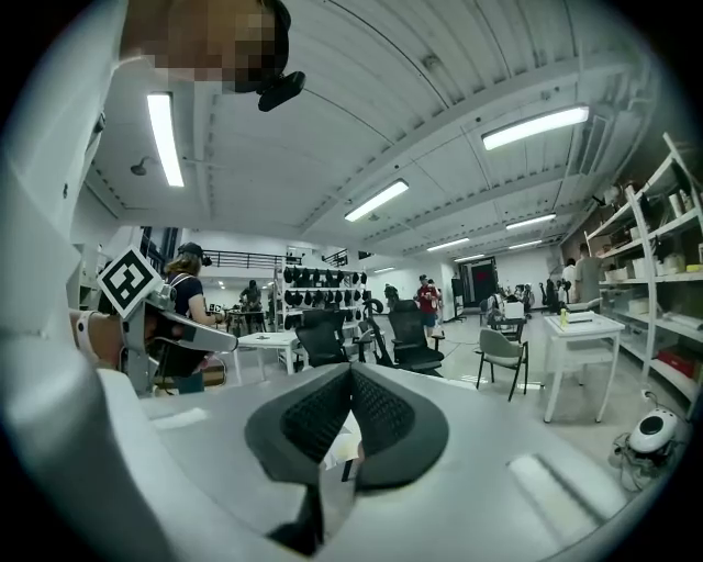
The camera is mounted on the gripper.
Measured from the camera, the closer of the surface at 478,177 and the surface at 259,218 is the surface at 478,177.
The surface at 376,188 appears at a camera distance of 2.44 m.
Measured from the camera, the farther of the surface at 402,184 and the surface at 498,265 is the surface at 498,265.
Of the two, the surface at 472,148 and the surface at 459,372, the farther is the surface at 459,372.
